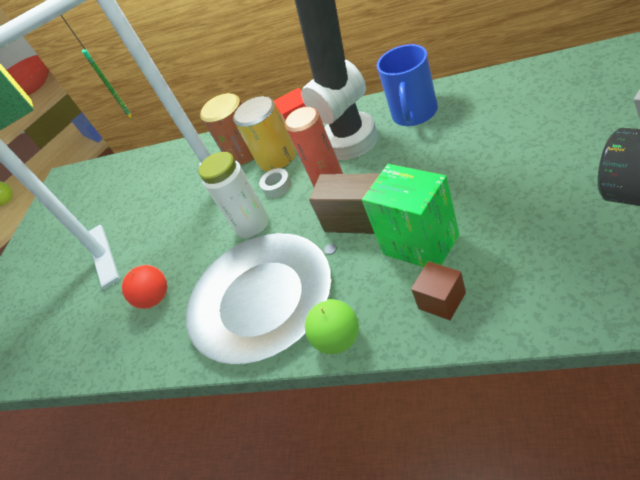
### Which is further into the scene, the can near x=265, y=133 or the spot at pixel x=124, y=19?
The can near x=265, y=133.

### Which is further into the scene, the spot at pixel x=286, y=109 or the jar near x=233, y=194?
The spot at pixel x=286, y=109.

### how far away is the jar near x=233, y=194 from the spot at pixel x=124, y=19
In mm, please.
280 millimetres.

